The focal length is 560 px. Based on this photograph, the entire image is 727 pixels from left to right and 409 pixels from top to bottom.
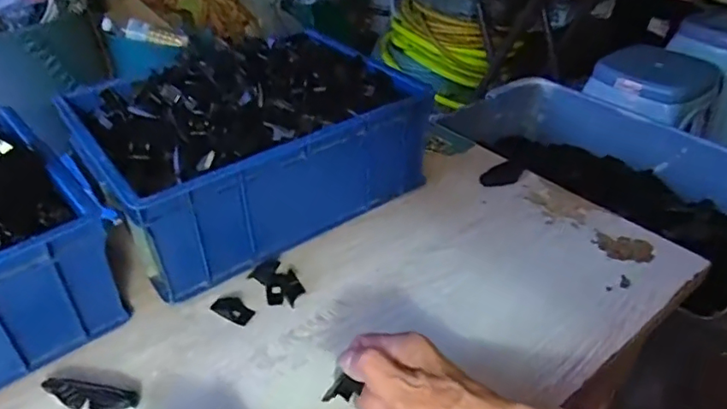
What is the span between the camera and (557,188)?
66.9 cm

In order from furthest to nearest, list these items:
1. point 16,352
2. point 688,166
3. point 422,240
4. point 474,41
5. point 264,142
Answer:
1. point 474,41
2. point 688,166
3. point 422,240
4. point 264,142
5. point 16,352

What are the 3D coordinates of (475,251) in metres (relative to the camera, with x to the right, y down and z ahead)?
(0.119, 0.050, 0.598)

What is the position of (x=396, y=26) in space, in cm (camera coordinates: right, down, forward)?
(12.8, -68.8, 217.0)

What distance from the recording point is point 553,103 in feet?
3.29

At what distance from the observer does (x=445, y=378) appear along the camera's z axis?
0.37m

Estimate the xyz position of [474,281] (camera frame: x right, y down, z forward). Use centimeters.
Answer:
(11.1, 7.7, 56.1)

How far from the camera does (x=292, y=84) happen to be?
2.032ft

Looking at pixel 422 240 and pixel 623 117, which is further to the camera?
pixel 623 117

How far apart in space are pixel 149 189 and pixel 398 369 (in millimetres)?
264

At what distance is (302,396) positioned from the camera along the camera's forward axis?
0.45 metres

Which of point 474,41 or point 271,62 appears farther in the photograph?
point 474,41

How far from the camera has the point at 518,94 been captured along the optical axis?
1.01 m

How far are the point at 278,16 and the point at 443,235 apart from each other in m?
1.96

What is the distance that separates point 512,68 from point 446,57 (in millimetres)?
451

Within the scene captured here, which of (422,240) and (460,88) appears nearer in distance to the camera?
(422,240)

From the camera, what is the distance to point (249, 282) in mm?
553

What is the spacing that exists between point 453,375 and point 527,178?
14.76 inches

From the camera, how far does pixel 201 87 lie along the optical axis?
24.36 inches

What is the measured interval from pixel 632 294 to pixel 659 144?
0.47m

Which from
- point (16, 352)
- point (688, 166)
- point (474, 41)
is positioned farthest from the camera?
point (474, 41)

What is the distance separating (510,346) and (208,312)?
0.28m

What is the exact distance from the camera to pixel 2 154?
0.50m
